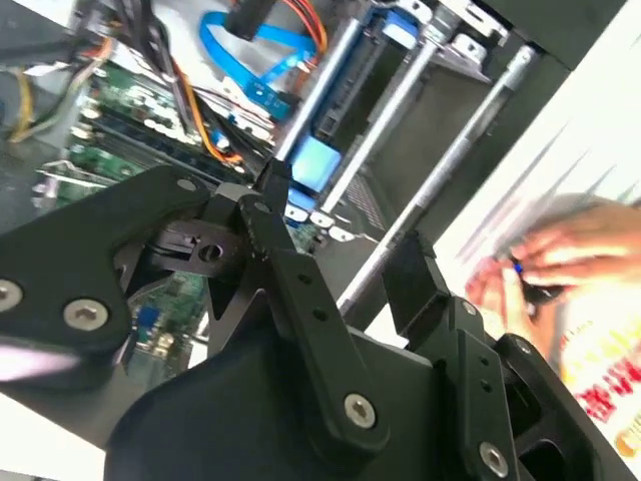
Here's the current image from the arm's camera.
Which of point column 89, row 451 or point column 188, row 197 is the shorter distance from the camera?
point column 89, row 451
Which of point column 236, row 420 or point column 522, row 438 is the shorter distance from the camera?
point column 236, row 420
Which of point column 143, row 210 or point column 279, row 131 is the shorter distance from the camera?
point column 143, row 210
